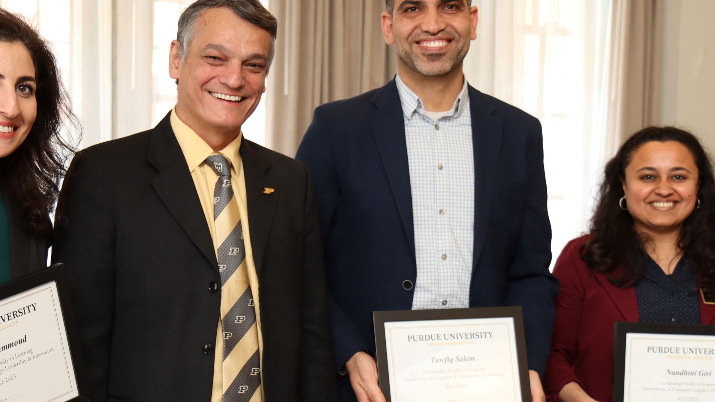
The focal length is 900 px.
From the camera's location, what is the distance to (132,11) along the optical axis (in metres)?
4.46

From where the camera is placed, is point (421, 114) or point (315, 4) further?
point (315, 4)

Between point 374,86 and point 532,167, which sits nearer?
point 532,167

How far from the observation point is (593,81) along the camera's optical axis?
18.2ft

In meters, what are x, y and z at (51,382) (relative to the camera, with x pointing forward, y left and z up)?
(1.40, 0.48, -0.28)

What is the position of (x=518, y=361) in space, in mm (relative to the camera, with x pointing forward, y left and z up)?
(1819, -330, -330)

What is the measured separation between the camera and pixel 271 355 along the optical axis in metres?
1.64

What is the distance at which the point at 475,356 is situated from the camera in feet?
5.92

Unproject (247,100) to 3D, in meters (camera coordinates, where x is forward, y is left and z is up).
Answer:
(1.69, 0.20, 0.19)

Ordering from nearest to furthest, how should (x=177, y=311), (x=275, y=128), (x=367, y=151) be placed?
(x=177, y=311)
(x=367, y=151)
(x=275, y=128)

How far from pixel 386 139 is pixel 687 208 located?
0.76m

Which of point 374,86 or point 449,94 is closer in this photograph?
point 449,94

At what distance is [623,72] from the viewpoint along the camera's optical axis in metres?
5.40

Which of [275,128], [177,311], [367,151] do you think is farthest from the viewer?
[275,128]

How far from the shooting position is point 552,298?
204 cm

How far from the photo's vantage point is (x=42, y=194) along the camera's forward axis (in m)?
1.53

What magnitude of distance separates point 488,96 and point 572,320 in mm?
571

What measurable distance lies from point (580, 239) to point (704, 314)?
0.35 meters

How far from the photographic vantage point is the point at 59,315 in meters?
1.41

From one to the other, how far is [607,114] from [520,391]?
13.0 feet

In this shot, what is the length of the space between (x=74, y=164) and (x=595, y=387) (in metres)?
1.25

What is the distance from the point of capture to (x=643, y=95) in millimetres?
5457

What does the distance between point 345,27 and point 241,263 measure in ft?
10.7
